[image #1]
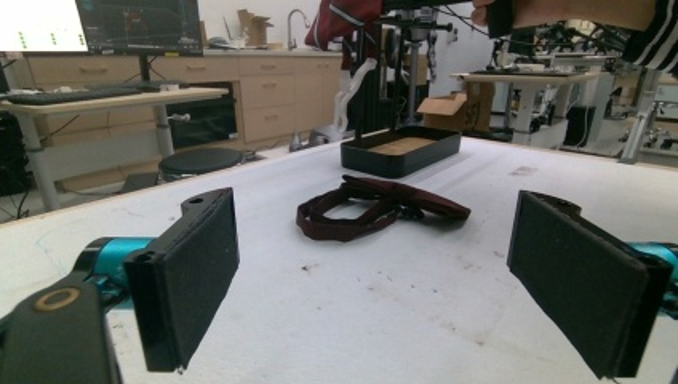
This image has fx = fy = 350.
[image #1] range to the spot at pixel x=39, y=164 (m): 1.43
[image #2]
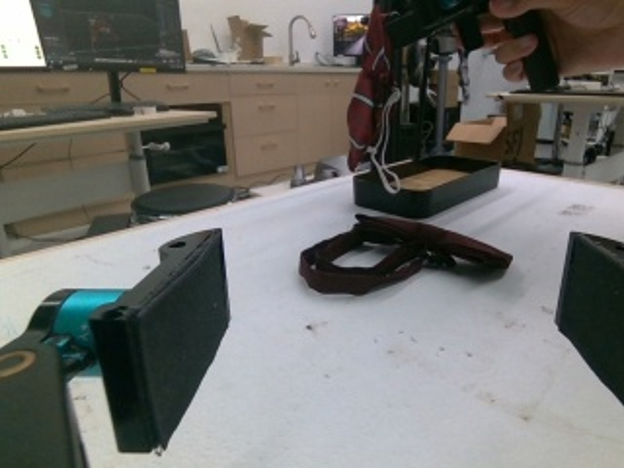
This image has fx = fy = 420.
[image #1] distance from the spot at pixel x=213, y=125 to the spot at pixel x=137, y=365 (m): 2.84
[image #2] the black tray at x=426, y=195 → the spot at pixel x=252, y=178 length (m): 2.82
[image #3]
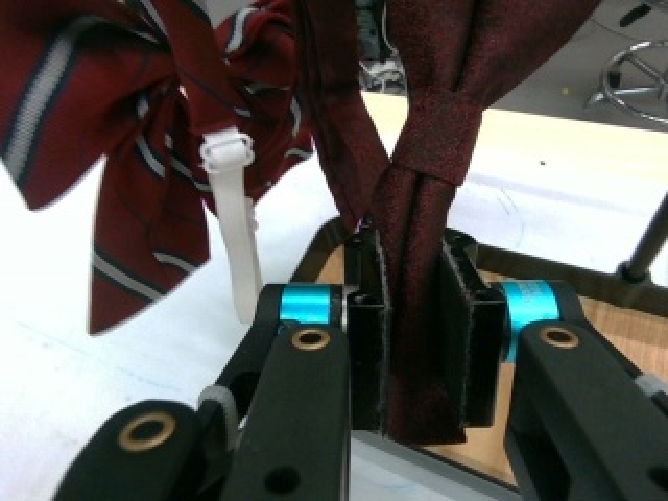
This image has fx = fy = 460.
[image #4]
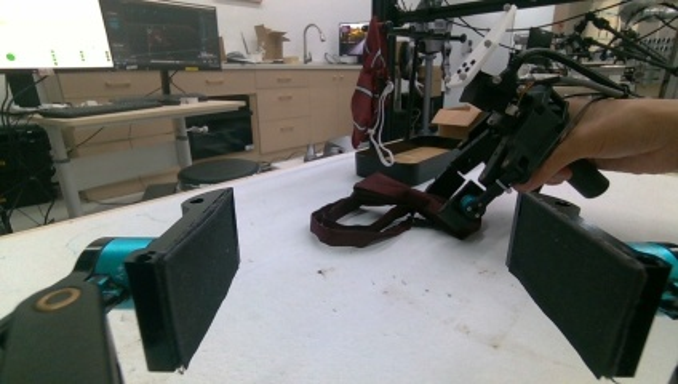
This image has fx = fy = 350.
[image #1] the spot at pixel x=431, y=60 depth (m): 3.54
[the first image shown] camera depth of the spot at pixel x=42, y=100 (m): 1.14
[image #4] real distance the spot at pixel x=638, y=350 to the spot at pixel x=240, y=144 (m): 3.02
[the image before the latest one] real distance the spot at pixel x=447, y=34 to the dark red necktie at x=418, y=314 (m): 0.06
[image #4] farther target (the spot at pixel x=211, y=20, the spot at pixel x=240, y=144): spot at pixel x=240, y=144
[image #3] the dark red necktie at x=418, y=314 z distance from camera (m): 0.09
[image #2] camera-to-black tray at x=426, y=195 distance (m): 0.41
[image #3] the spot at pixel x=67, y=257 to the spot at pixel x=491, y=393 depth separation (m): 0.23
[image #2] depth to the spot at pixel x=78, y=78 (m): 2.25
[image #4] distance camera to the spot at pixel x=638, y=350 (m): 0.06
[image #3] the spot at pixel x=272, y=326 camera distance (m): 0.08
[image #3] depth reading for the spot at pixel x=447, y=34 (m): 0.09
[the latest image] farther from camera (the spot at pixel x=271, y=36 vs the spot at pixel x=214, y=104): spot at pixel x=271, y=36
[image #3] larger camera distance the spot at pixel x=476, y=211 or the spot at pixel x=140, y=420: spot at pixel x=476, y=211
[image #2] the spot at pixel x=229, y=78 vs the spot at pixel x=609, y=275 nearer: spot at pixel x=609, y=275
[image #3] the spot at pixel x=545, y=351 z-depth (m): 0.06
